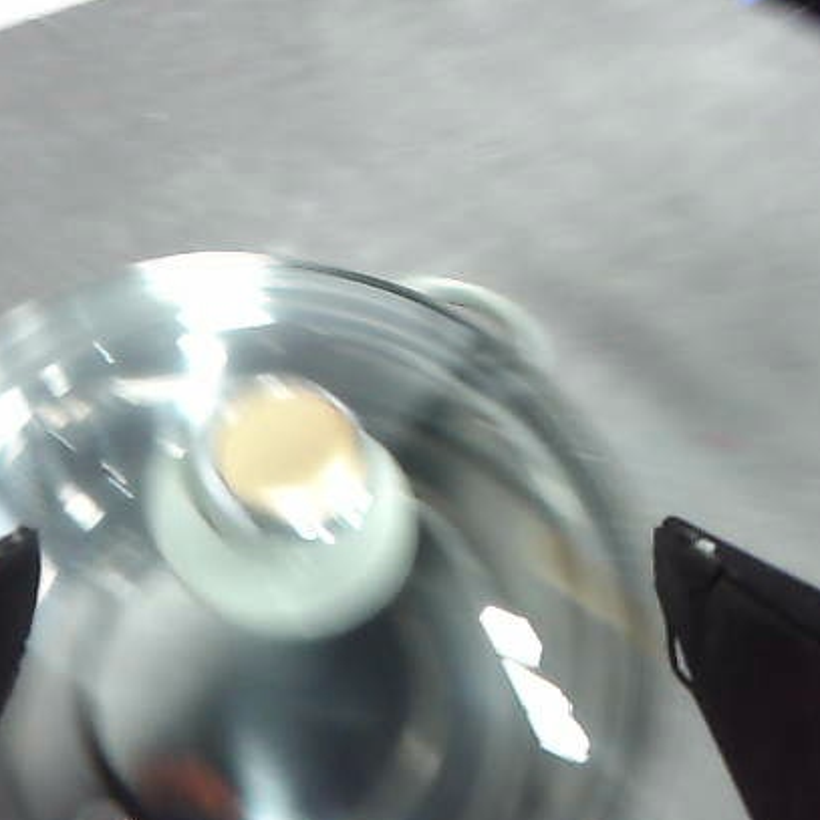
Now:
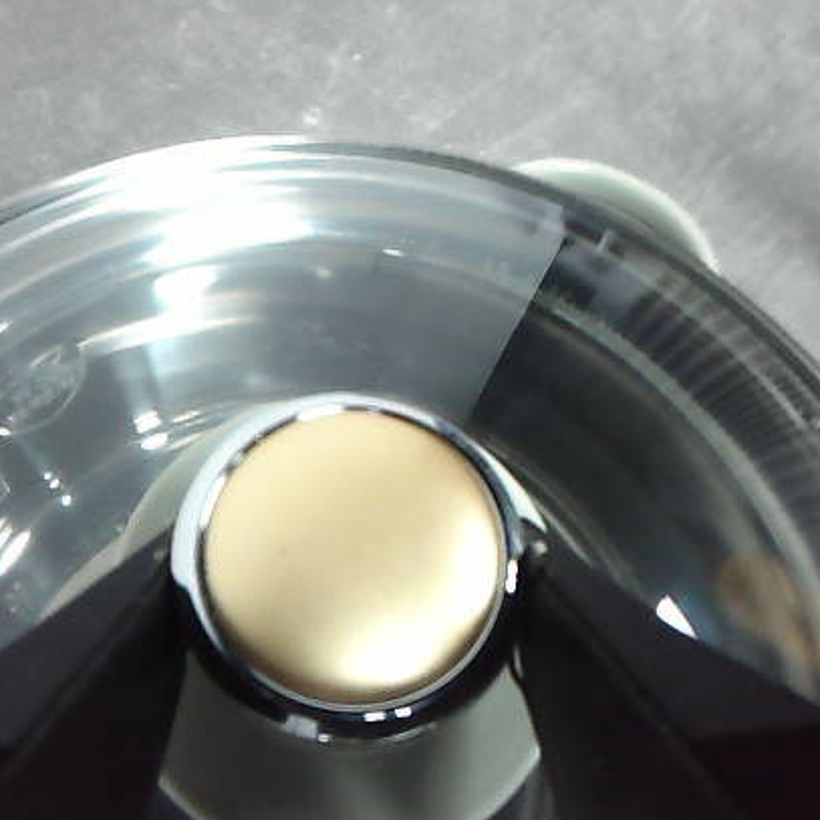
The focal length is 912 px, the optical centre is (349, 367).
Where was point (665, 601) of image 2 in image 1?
on the gripper
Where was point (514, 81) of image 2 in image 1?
[433, 231]
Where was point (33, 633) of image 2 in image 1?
on the gripper
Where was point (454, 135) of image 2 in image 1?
[385, 268]
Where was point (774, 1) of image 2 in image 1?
[631, 182]
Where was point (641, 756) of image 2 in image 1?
on the gripper
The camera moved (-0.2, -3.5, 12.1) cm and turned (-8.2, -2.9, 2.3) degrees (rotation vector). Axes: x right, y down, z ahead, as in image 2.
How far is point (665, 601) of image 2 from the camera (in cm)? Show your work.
Match in image 1: it moves with the camera, so can't triangulate
Depth ≈ 10.3 cm
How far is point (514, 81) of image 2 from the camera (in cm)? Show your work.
Match in image 1: (433, 231)
Lens distortion: small
With the camera's turn undone = (433, 231) rotated by (8.2, 2.9, -2.3) degrees = (475, 88)
Disparity in x = 475 − 514 = -39 px
Pixels from centre = 475 − 349 = 126 px
Depth = (focal length × move right − pixels from centre × move ahead) / disparity = (912 × (-0.2) − 126 × 12.1) / (-39) = (-182.4 − 1524.6) / (-39) = -1707 / (-39) = 43.8 cm
